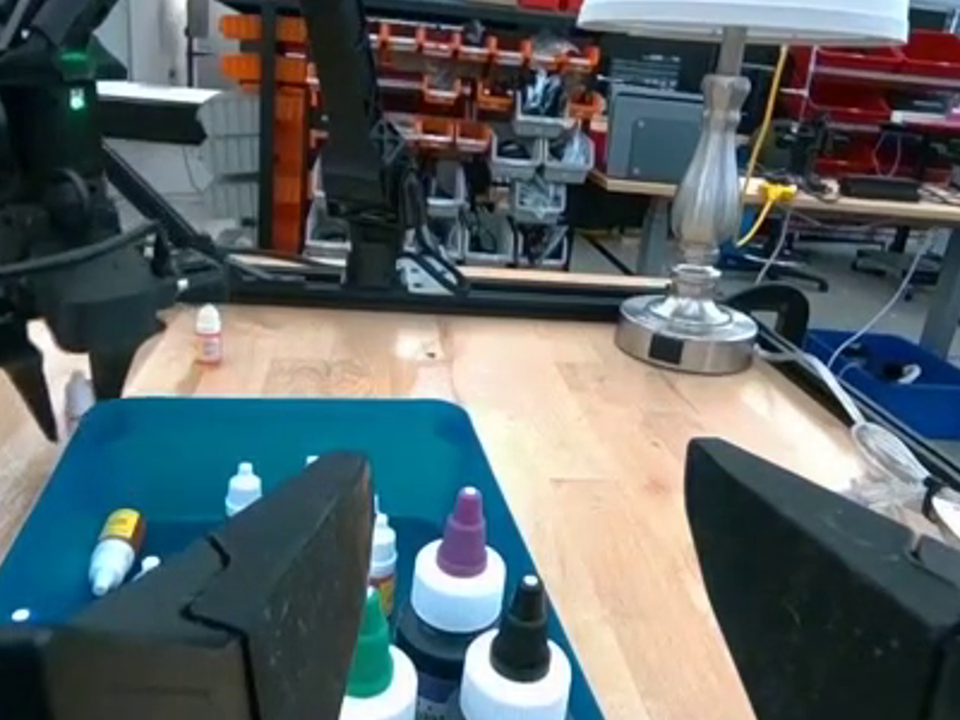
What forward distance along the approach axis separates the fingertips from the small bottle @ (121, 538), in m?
Approximately 0.205 meters.
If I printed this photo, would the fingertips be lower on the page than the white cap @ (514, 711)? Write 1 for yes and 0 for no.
0.
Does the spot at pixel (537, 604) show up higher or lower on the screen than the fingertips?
Lower.
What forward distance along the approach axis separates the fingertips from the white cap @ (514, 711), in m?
Approximately 0.048 meters.
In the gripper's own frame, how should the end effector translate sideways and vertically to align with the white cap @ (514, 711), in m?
Right: 0.004 meters / down: 0.096 meters.
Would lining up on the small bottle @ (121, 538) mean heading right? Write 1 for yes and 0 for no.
0
